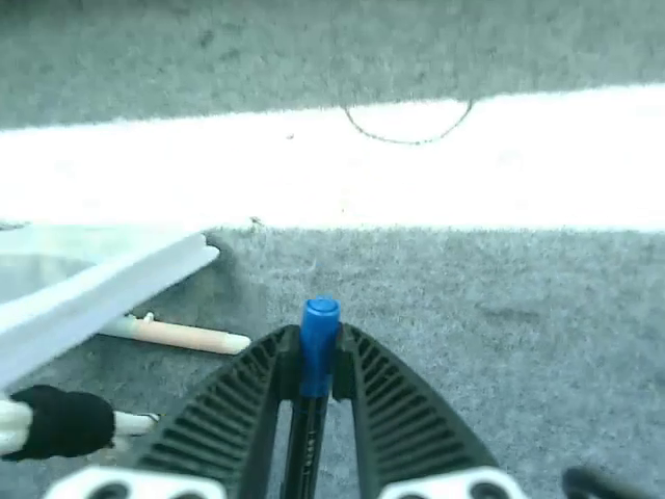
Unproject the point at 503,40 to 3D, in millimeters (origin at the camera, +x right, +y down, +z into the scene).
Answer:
(102, -134, 300)

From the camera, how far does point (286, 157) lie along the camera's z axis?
0.300 metres

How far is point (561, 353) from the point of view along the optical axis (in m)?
0.259

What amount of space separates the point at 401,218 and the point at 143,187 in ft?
0.555

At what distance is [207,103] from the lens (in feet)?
1.033

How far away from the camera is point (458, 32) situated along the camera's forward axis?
30.4 centimetres

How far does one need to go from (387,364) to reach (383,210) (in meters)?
0.183

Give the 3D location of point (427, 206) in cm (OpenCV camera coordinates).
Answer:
(5.1, -2.6, 28.4)

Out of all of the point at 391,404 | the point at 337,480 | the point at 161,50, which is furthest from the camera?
the point at 161,50

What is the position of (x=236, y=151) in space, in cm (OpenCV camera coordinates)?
(-7.0, -6.4, 30.5)

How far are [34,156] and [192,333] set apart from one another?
0.174 meters

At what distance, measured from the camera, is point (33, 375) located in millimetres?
290

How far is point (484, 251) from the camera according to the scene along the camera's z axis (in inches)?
10.85

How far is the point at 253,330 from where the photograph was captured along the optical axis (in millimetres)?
280

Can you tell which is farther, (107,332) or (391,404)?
(107,332)

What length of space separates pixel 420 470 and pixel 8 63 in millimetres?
409

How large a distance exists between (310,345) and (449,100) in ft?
0.730

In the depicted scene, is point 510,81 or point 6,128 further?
point 6,128

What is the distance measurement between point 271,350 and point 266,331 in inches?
6.46

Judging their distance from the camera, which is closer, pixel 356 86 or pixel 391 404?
pixel 391 404

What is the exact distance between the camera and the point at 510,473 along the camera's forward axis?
0.248 meters

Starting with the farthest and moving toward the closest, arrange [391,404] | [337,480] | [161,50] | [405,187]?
[161,50], [405,187], [337,480], [391,404]

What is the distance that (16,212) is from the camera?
31.5 centimetres
